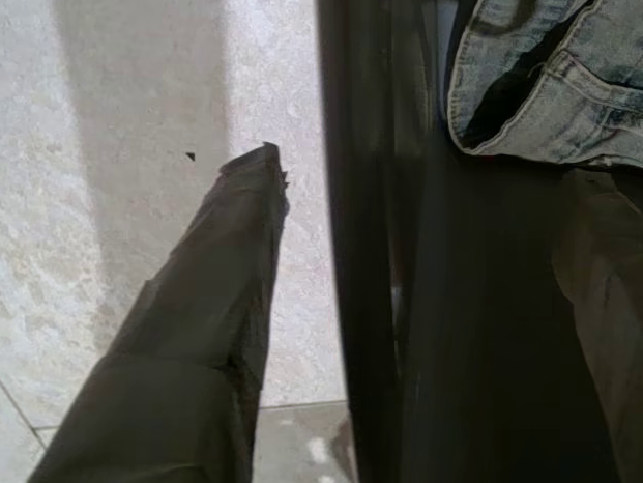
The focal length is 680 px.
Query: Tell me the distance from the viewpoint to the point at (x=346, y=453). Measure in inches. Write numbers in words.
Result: twenty-two inches
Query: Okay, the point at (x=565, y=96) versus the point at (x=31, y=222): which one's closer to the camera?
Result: the point at (x=565, y=96)
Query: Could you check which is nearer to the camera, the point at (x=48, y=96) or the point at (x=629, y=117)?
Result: the point at (x=629, y=117)
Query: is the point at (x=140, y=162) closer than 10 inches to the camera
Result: no
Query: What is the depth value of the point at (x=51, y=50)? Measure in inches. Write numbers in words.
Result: sixteen inches
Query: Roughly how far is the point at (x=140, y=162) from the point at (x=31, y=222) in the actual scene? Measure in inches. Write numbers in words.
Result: four inches
